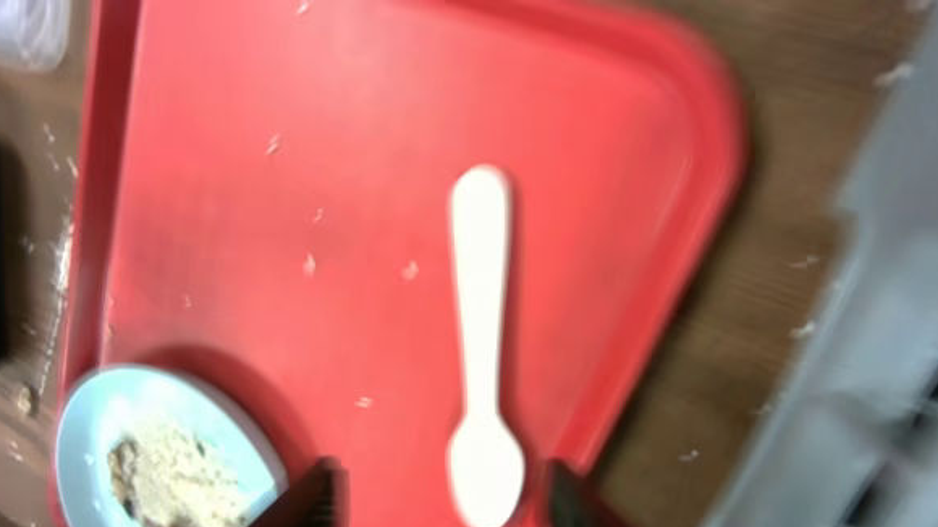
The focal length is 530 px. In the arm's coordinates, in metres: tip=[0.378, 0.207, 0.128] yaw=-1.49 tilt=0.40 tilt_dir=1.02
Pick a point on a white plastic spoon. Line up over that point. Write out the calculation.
White plastic spoon: at (485, 458)
Where the gripper would land: (544, 313)
Offset right in the image ≈ -0.023 m
Offset up in the image ≈ -0.070 m
Image right, in the arm's axes = (cos(yaw), sin(yaw)) = (cos(-1.49), sin(-1.49)) = (0.081, -0.997)
Image up, in the arm's axes = (-sin(yaw), cos(yaw)) = (0.997, 0.081)
Move = offset right × image right + offset up × image up = -0.023 × (0.081, -0.997) + (-0.070) × (0.997, 0.081) = (-0.072, 0.017) m
Goal = tip + move = (0.378, 0.207) + (-0.072, 0.017) = (0.306, 0.224) m
Distance to move = √((-0.072)² + 0.017²) = 0.074 m
Lined up to begin with (within 0.02 m)? 0.074 ≥ 0.02, so no
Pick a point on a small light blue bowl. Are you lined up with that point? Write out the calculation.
Small light blue bowl: at (130, 393)
Where the gripper would land: (544, 313)
Offset right in the image ≈ -0.245 m
Offset up in the image ≈ -0.072 m
Image right, in the arm's axes = (cos(yaw), sin(yaw)) = (cos(-1.49), sin(-1.49)) = (0.081, -0.997)
Image up, in the arm's axes = (-sin(yaw), cos(yaw)) = (0.997, 0.081)
Move = offset right × image right + offset up × image up = -0.245 × (0.081, -0.997) + (-0.072) × (0.997, 0.081) = (-0.092, 0.238) m
Goal = tip + move = (0.378, 0.207) + (-0.092, 0.238) = (0.286, 0.445) m
Distance to move = √((-0.092)² + 0.238²) = 0.255 m
Lined up (within 0.02 m)? 0.255 ≥ 0.02, so no
